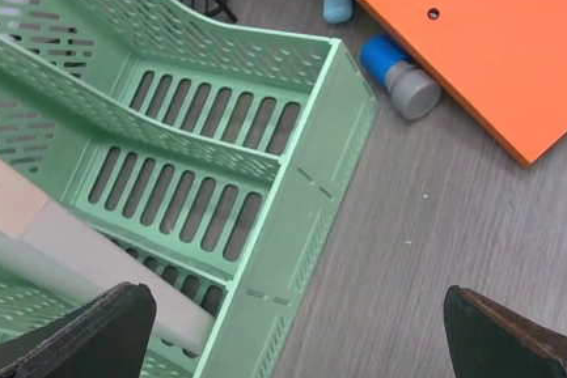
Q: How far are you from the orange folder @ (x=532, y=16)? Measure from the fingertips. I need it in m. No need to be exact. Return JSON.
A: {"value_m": 0.27}
